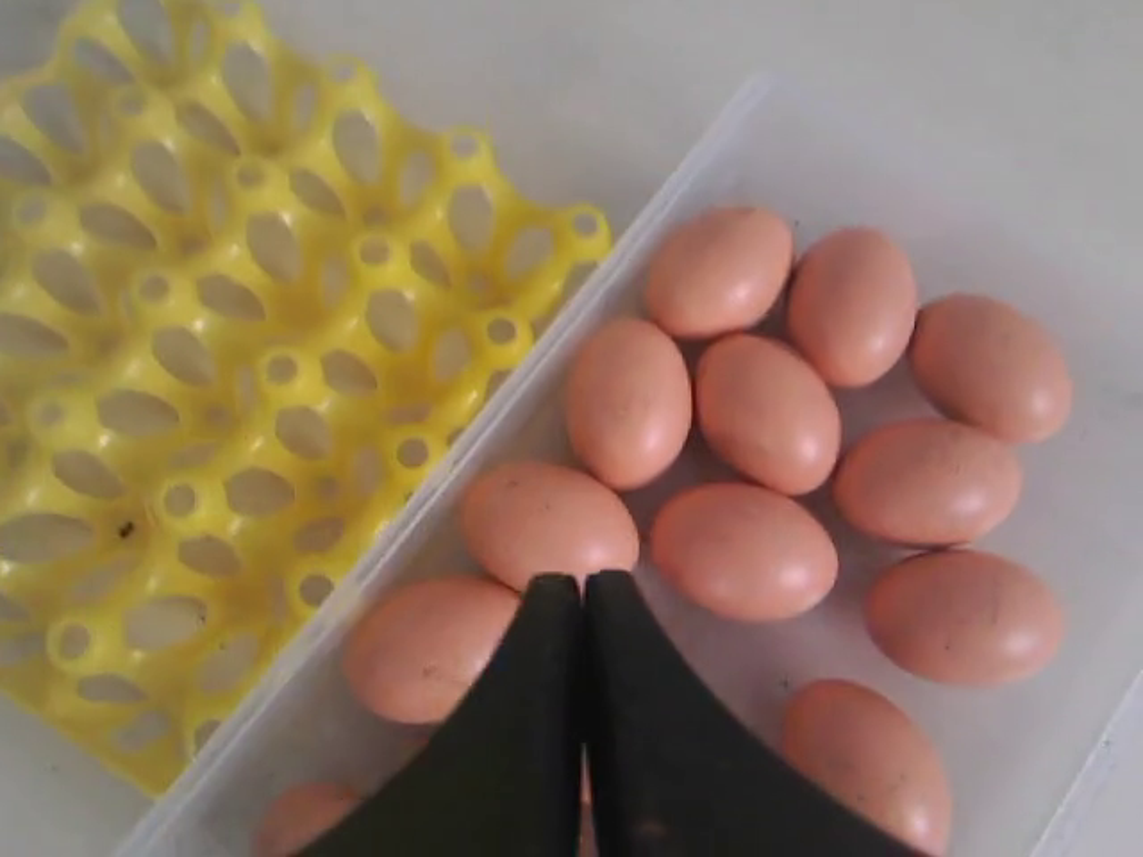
Query: How much jaw opening does the egg require? A rough figure will do. Tell me briefly.
Result: Probably around 5 cm.
Query: Length of the straight line joining the tray located at (231, 357) and the egg located at (770, 411)? A rough figure will do. Tell me briefly.
Result: It comes to 17 cm.
Query: Out of the box and the egg, which one is the farther away? Tell me briefly.
Result: The box is more distant.
Query: Work out how far the tray is from the camera's viewpoint. A rough figure will do. Tell me briefly.
Result: It's 29 cm away.
